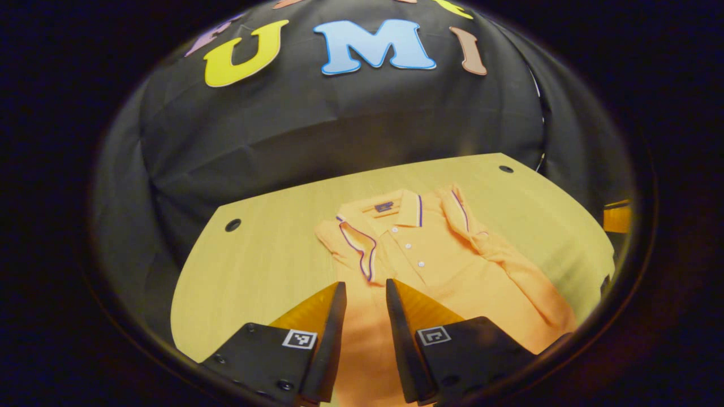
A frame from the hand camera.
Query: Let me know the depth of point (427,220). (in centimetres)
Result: About 33.4 centimetres.
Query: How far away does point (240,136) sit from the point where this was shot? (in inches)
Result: The camera is 18.0 inches from point (240,136).
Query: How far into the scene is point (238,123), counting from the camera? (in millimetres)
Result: Roughly 436 millimetres from the viewpoint.
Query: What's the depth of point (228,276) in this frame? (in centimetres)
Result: I'd say 27.4 centimetres.
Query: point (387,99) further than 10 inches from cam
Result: yes
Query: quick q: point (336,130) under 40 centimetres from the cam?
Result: no
